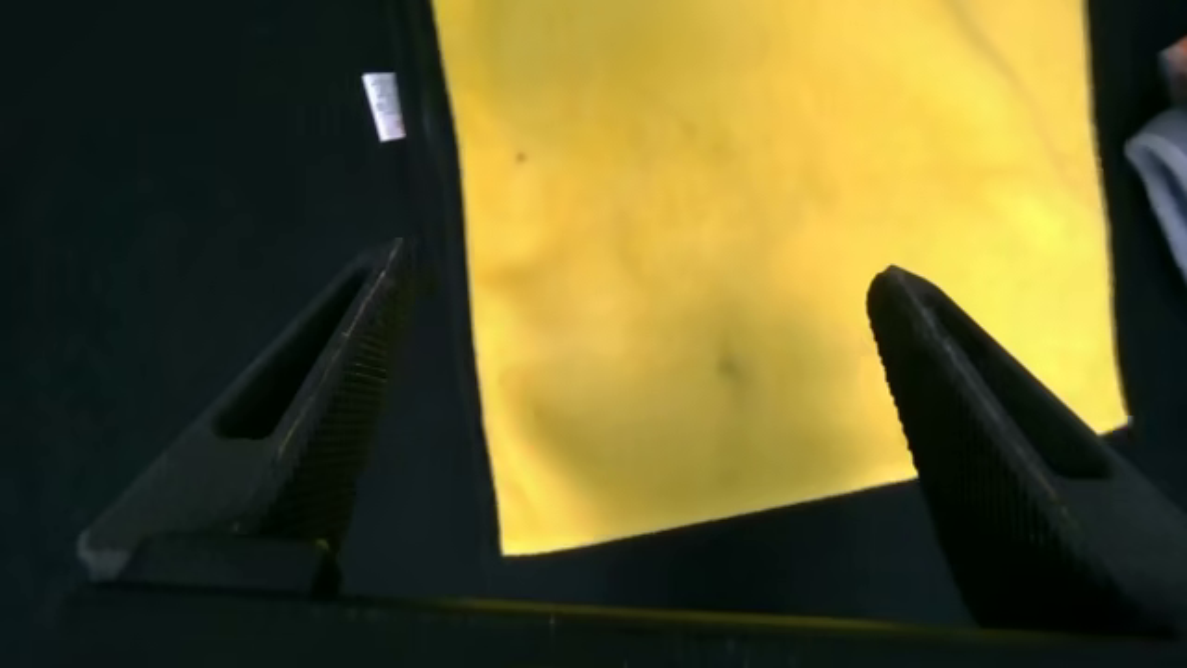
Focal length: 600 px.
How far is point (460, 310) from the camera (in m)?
0.24
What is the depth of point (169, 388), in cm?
22.4
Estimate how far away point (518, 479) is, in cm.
24.0
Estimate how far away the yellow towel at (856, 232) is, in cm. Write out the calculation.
True size ≈ 26.9 cm
Edges: (471, 277), (1099, 204)
Size in pixels = sqrt((1099 - 471)^2 + (277 - 204)^2) = 632 px
Distance from the camera = focal length * true size / size in pixels = 600 * 26.9 / 632 = 25.5 cm
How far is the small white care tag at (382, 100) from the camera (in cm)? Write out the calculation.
True size ≈ 2.6 cm
Edges: (377, 73), (391, 140)
Size in pixels = sqrt((391 - 377)^2 + (140 - 73)^2) = 68 px
Distance from the camera = focal length * true size / size in pixels = 600 * 2.6 / 68 = 22.9 cm
